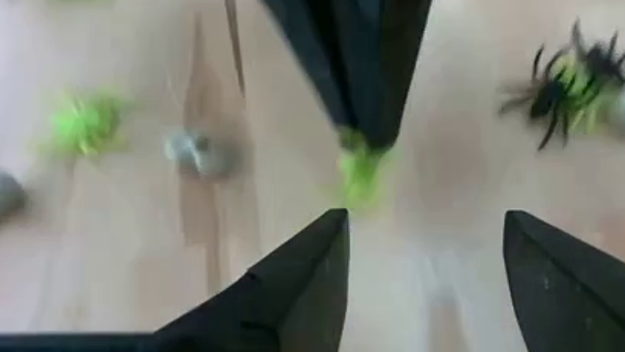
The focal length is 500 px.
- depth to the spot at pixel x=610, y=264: 3 inches
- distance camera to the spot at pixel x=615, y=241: 6 inches
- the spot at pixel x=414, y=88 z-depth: 7 inches
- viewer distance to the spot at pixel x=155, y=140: 7 inches
